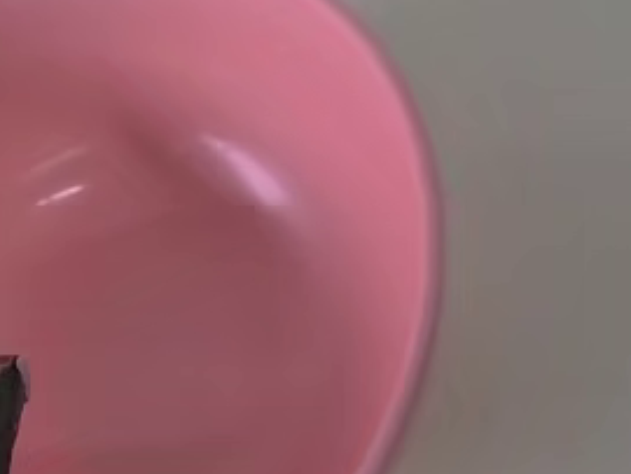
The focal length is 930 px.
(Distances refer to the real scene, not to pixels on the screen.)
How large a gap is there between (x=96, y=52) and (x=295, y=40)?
0.043m

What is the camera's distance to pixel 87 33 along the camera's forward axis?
159mm

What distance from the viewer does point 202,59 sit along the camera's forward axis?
15.6 centimetres

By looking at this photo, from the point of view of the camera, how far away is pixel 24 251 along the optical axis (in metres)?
0.181

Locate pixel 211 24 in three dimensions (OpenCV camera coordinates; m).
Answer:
(-0.017, -0.034, 0.149)

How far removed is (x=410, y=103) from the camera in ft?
0.395

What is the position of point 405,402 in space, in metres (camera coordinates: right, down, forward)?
(0.011, 0.020, 0.111)

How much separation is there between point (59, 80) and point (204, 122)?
27 millimetres

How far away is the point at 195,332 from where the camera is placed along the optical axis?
0.551 ft

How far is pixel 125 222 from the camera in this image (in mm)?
180

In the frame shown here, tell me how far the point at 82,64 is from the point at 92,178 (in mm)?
25

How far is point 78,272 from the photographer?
0.589 feet

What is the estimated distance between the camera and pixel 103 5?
0.154 meters
